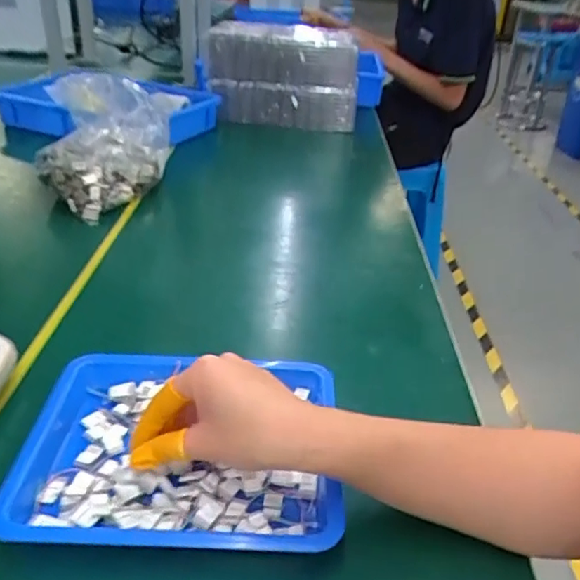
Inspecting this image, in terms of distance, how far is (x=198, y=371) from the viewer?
0.35 meters

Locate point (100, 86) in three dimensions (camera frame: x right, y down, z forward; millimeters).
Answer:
(-253, -270, 753)

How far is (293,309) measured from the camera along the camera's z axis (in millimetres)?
598

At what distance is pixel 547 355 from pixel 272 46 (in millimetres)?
1201

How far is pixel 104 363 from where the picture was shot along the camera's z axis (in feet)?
1.54

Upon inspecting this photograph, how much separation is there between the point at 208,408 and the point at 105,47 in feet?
5.59

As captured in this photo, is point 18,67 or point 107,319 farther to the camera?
point 18,67

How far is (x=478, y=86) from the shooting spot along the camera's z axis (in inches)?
62.82

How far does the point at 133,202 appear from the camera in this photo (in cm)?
81.5

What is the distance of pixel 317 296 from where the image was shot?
2.027ft

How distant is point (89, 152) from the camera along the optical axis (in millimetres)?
817

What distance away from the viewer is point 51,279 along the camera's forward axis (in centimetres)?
78.7

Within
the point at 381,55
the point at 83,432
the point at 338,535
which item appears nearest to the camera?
the point at 338,535

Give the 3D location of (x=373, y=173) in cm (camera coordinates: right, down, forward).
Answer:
(17.1, -23.8, 116.1)

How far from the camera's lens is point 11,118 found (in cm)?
106.7

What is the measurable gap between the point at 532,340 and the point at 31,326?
1.42 m

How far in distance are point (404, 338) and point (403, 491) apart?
0.26 m

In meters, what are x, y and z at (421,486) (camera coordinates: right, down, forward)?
(0.081, 0.121, 0.348)

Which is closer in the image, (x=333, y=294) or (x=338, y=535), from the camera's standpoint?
(x=338, y=535)

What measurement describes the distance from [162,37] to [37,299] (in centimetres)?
113.0

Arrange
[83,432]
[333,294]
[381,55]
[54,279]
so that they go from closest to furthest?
[83,432] → [333,294] → [54,279] → [381,55]

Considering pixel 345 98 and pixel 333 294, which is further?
pixel 345 98

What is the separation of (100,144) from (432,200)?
1291 mm
